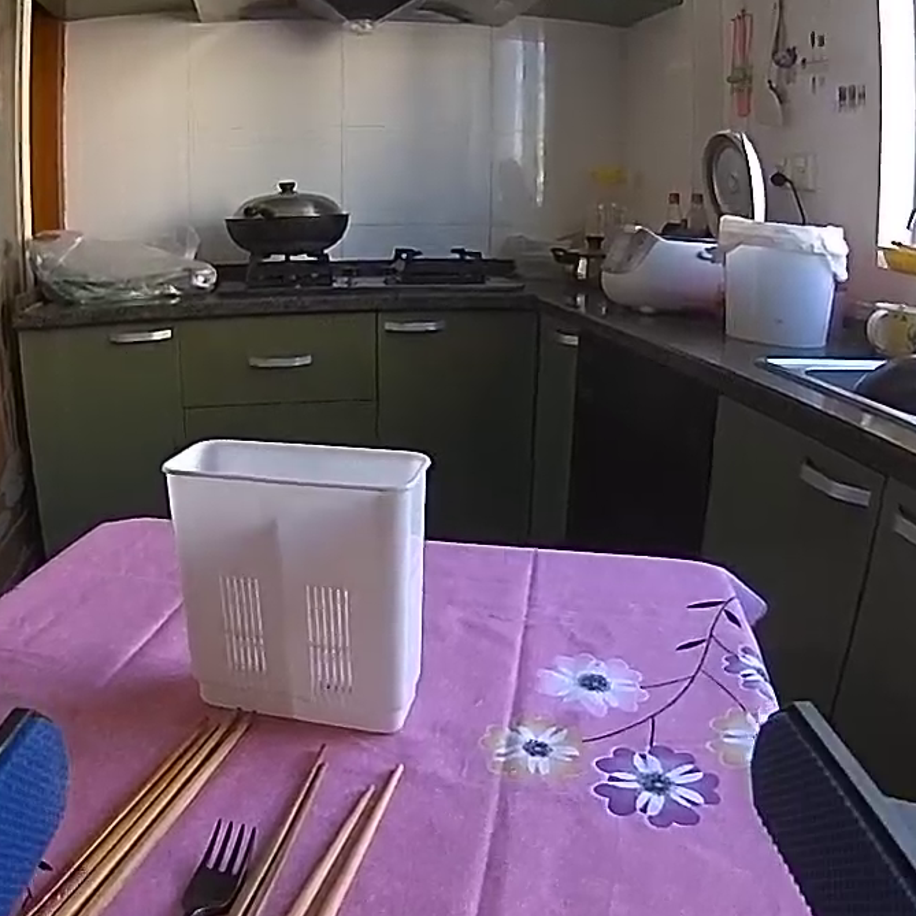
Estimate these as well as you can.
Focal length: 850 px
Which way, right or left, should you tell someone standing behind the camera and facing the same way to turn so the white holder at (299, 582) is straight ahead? left
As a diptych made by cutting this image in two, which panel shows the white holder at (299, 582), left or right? left
